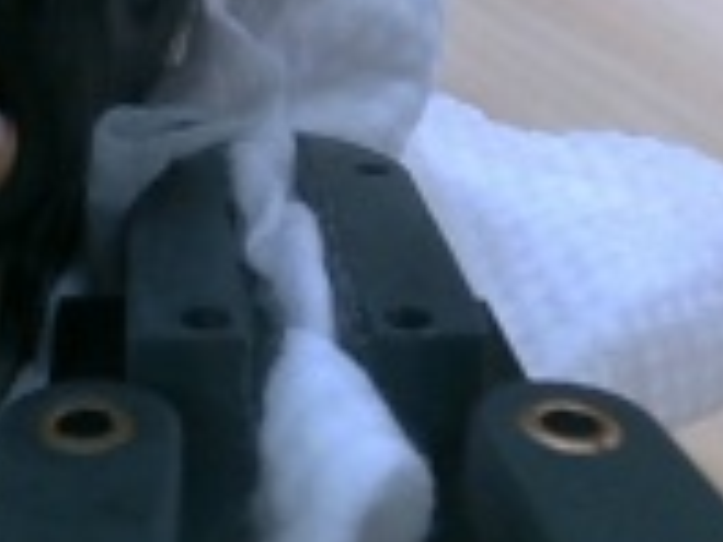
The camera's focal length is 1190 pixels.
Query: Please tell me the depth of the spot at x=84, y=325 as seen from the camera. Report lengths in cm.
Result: I'd say 9 cm.
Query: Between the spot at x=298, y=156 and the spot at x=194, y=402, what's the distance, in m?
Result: It's about 0.03 m.
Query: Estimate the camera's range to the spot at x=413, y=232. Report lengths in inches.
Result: Close to 4 in.
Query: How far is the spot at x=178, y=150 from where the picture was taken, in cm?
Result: Its depth is about 9 cm.
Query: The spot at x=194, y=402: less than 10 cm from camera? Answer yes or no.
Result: Yes
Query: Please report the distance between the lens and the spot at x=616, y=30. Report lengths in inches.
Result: 10 in.
